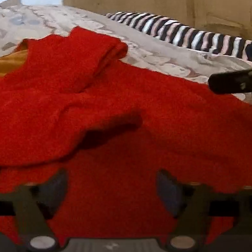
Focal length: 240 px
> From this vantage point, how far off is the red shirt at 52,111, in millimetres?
217 millimetres from the camera.
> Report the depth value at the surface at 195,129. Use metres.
I'd say 0.210 metres.
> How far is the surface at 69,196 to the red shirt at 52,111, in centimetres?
Roughly 8.4 centimetres in a straight line.
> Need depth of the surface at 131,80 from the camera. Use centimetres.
30.2 centimetres.
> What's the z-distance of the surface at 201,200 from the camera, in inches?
It's roughly 3.4 inches from the lens.
